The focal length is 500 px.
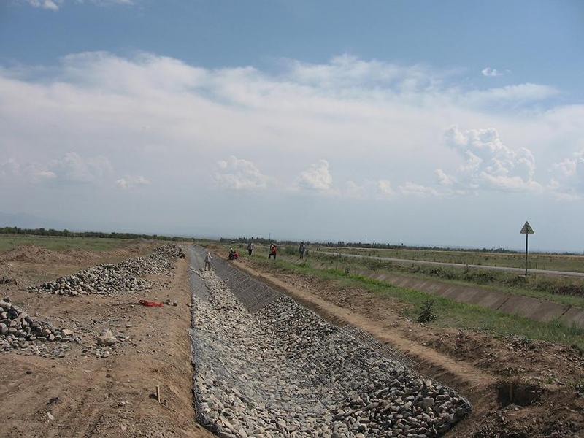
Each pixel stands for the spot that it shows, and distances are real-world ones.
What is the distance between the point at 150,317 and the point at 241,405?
807 centimetres

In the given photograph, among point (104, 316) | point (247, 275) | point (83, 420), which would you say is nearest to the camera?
point (83, 420)

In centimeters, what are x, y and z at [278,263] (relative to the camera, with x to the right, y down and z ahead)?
(-130, 434, 4878)

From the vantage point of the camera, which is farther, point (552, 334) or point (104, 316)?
point (104, 316)

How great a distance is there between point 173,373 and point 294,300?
14.4 metres

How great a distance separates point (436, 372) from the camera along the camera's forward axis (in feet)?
38.3

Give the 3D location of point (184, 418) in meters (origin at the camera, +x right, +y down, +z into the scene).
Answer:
(-2.04, 3.79, 9.58)

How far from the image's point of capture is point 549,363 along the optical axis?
34.2 feet

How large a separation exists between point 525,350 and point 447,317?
6196mm

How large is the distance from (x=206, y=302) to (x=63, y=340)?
1606 centimetres

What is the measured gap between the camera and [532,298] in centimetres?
2112

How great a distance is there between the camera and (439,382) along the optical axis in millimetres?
11211

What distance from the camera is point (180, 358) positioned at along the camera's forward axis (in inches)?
540

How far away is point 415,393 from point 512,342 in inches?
125

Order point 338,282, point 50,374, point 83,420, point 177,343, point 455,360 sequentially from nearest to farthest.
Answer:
1. point 83,420
2. point 50,374
3. point 455,360
4. point 177,343
5. point 338,282

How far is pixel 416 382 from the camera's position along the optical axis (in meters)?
11.4

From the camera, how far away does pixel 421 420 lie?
1024cm

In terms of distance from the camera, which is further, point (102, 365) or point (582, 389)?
point (102, 365)

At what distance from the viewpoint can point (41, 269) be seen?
38.5 metres

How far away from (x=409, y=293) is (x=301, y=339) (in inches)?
292

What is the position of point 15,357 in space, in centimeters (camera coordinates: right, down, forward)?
(-599, 300, 1095)

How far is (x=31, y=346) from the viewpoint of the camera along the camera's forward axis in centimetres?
1221

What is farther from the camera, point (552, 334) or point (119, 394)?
point (552, 334)
